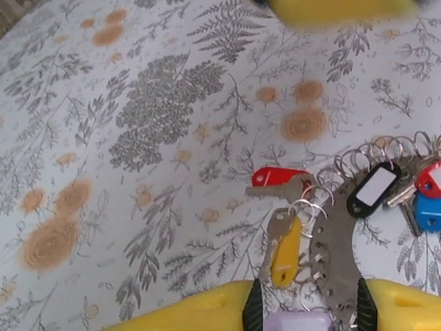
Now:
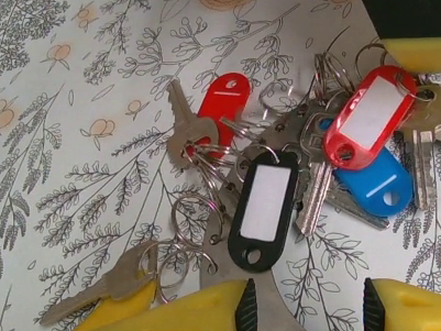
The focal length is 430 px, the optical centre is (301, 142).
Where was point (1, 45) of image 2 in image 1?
[143, 145]
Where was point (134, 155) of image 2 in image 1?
[231, 238]
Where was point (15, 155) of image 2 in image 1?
[151, 226]
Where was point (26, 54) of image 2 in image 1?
[160, 154]
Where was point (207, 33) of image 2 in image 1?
[285, 158]
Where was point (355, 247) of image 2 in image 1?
hidden
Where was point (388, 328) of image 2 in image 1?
on the gripper
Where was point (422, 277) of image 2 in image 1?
out of view
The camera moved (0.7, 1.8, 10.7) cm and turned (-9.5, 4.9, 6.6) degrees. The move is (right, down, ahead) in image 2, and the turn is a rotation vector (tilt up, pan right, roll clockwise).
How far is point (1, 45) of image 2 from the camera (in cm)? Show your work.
Same point in image 1: (143, 145)
Lens distortion: too large to triangulate
Depth by eye ≈ 25.9 cm
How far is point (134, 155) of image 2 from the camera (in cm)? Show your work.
Same point in image 1: (231, 238)
Lens distortion: small
With the camera's turn undone = (231, 238) rotated by (9.5, -4.9, -6.6) degrees = (202, 176)
Disparity in x = 202 - 134 = 68 px
Pixels from centre = 202 - 301 = -99 px
Depth = (focal length × move right - pixels from centre × move ahead) / disparity = (430 × 0.7 - (-99) × 10.7) / 68 = (301 - (-1059.3)) / 68 = 1360.3 / 68 = 20.0 cm
